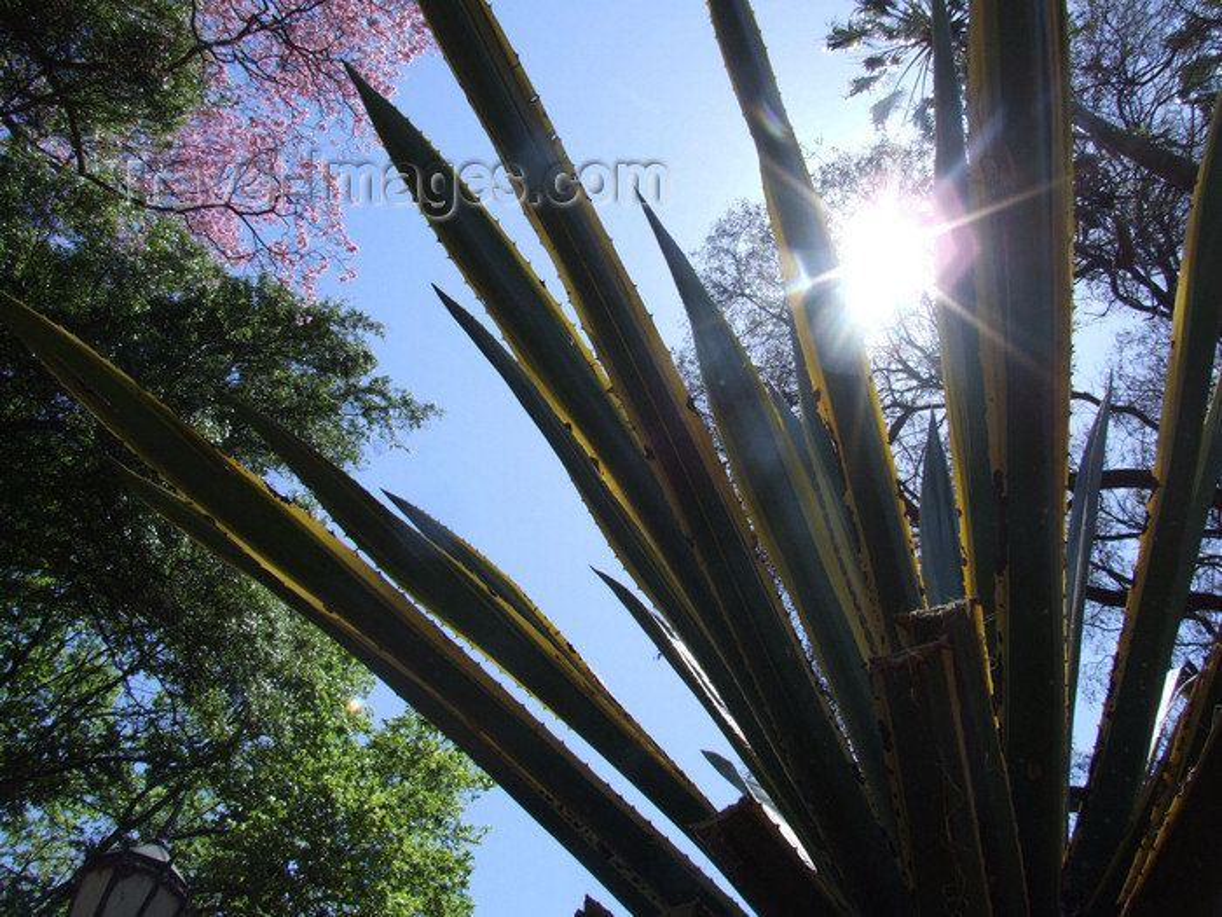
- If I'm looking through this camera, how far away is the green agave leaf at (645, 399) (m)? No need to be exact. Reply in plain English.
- The z-distance from the camera to the green agave leaf at (645, 399) is 1.1 m.
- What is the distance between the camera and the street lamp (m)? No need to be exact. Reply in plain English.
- Measured from the camera, the street lamp is 2.7 m away.
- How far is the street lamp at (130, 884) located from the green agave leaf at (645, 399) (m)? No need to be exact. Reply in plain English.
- The distance from the street lamp at (130, 884) to the green agave leaf at (645, 399) is 2.7 m.
